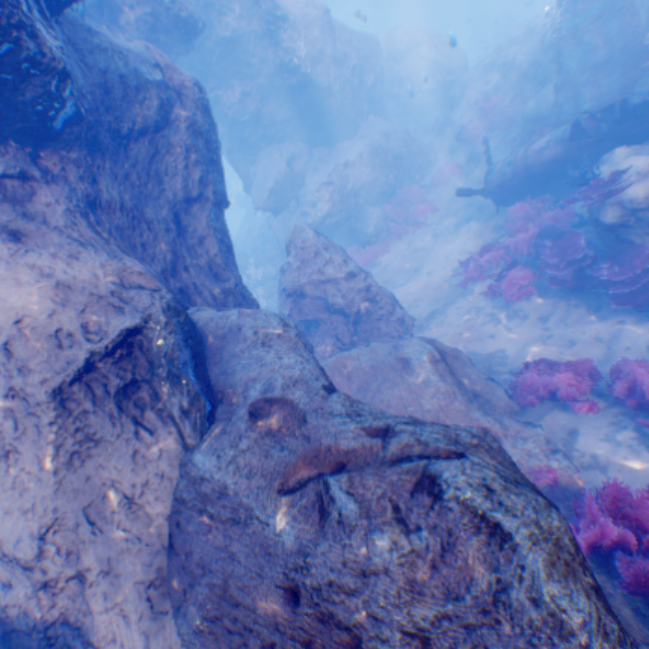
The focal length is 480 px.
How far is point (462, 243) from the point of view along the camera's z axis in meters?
16.4

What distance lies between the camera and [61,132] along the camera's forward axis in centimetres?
687

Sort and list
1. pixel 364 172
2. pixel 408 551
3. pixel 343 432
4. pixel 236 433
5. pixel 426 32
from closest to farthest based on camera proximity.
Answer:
pixel 408 551 → pixel 343 432 → pixel 236 433 → pixel 364 172 → pixel 426 32

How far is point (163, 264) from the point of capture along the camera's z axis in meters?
8.06

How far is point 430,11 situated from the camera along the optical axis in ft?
166

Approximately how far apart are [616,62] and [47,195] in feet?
48.8

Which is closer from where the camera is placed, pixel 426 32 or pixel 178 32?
pixel 178 32

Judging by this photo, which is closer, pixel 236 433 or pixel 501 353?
pixel 236 433

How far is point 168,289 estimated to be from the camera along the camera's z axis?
6.85m

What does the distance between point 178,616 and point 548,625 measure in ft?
11.3

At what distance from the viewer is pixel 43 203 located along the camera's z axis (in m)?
6.41

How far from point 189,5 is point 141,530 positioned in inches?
565

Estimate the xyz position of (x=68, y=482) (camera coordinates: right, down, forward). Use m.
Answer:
(-2.84, 1.74, 5.16)

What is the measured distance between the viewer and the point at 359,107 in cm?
2318

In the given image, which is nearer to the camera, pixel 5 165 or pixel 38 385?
pixel 38 385

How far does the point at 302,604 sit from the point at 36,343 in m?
3.92

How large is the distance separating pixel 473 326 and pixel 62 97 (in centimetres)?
986

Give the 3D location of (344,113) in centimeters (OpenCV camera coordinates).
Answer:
(87, -965, 2227)

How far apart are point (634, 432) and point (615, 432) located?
251 mm

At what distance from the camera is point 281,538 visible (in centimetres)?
417

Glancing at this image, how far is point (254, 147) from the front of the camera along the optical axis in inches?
876

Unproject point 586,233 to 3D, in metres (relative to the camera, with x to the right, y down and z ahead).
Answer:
(6.63, -2.32, 12.76)

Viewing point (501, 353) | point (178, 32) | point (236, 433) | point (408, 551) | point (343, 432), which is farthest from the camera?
point (178, 32)
